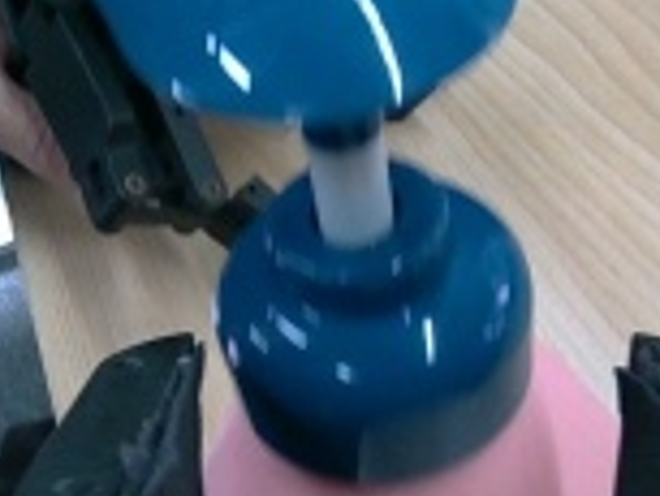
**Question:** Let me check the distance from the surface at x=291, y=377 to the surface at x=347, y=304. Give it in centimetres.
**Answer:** Estimated: 1.1 centimetres.

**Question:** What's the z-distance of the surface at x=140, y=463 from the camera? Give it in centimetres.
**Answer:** 7.5 centimetres, roughly.

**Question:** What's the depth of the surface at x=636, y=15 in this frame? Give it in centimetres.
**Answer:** Looks like 36.2 centimetres.

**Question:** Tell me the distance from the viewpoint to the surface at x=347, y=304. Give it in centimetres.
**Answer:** It's about 10.1 centimetres away.

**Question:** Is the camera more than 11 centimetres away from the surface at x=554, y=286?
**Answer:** yes

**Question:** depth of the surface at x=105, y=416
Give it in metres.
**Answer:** Approximately 0.083 metres.

